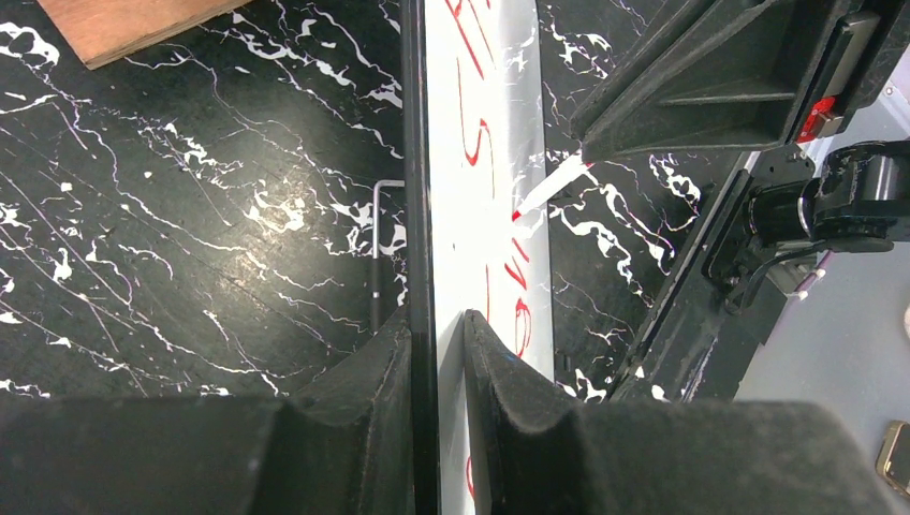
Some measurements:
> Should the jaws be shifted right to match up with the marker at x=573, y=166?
yes
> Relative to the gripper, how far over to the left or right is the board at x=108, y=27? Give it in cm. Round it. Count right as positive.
-22
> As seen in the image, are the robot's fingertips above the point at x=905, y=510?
yes
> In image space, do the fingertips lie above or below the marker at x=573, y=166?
below
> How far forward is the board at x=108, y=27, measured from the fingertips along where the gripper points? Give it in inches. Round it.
9
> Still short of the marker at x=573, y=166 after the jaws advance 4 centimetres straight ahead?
yes
